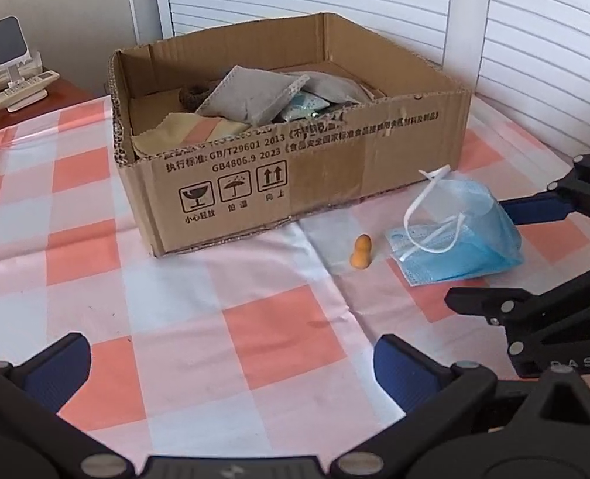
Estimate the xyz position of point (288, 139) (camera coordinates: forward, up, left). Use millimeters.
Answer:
(259, 60, 3)

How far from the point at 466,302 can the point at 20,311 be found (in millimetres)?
275

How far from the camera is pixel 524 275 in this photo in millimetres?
271

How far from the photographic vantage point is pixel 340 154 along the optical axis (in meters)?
0.282

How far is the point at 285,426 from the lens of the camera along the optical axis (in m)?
0.204

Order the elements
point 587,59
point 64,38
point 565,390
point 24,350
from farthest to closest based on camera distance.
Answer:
1. point 64,38
2. point 587,59
3. point 24,350
4. point 565,390

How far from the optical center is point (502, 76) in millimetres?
467

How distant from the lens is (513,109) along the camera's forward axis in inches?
18.89

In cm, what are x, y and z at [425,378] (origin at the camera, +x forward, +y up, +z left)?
(10.8, -3.6, -3.5)

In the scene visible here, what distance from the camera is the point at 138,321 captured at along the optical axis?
0.248 m

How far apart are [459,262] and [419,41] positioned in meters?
0.438

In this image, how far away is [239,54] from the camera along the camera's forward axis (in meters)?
0.457

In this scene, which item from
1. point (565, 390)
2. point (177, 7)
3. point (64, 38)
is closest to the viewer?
point (565, 390)

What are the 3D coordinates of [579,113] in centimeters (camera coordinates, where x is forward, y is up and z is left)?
(41.5, 14.2, -33.9)

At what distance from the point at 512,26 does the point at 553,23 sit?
0.054m

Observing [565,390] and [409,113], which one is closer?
[565,390]

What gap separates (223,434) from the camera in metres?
0.199

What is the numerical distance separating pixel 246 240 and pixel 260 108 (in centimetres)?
11.9

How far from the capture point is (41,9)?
743 millimetres

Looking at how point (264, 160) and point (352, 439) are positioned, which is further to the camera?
point (264, 160)

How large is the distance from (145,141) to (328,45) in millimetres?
266

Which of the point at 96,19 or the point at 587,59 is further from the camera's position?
the point at 96,19

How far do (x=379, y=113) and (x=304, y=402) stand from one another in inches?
7.16
